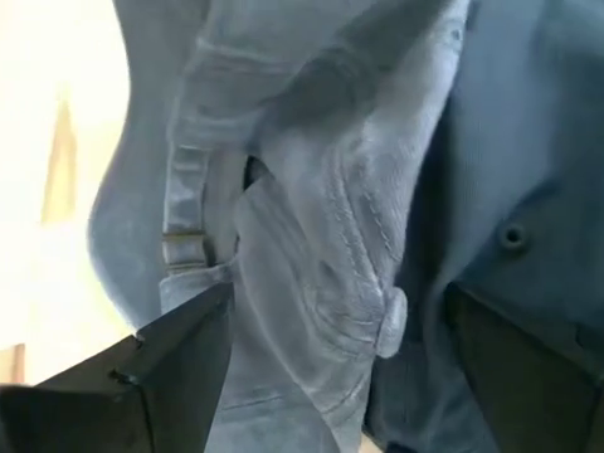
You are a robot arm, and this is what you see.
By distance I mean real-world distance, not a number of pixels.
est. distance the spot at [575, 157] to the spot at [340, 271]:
0.062 metres.
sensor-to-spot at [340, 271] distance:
0.101 metres.
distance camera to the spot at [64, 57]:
0.298 metres.
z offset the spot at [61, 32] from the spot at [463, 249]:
0.207 metres.
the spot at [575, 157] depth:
0.094 metres.
